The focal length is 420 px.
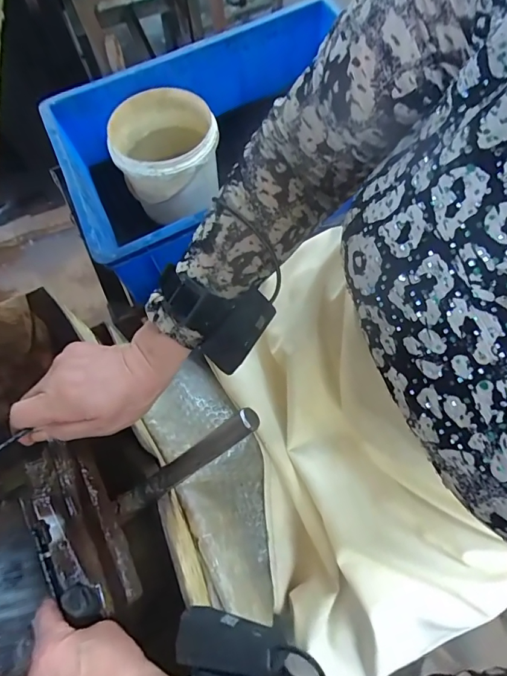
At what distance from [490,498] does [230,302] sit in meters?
0.233

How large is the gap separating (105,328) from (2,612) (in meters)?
0.324

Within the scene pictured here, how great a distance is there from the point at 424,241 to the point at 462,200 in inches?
0.98

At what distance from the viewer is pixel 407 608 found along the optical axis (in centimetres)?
45.6

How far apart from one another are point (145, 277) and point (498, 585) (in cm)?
54.9

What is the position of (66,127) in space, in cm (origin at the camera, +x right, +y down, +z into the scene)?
(-33.2, -37.3, 75.1)

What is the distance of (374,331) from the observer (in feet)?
0.791

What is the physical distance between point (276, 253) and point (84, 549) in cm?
31.4

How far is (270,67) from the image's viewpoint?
81.5 cm

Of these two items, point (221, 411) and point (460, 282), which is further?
point (221, 411)

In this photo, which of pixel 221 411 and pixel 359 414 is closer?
pixel 359 414

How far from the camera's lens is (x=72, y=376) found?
34.3 centimetres

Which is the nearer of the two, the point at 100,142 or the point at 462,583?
the point at 462,583

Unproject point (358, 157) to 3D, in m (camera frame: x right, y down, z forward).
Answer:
(0.072, -0.124, 0.291)

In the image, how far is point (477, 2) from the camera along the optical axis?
18.3 centimetres

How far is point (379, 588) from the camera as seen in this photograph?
44.5 cm

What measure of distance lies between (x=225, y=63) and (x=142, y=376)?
659 mm

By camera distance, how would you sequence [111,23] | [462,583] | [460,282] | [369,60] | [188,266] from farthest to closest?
[111,23] → [462,583] → [188,266] → [369,60] → [460,282]

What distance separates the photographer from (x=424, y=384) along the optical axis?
21.8 cm

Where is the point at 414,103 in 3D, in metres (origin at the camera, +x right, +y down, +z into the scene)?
(0.092, -0.134, 0.242)

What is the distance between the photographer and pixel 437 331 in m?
0.209

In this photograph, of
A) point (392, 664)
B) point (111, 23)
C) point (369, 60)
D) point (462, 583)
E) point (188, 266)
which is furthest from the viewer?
point (111, 23)

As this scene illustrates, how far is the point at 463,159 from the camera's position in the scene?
7.33 inches
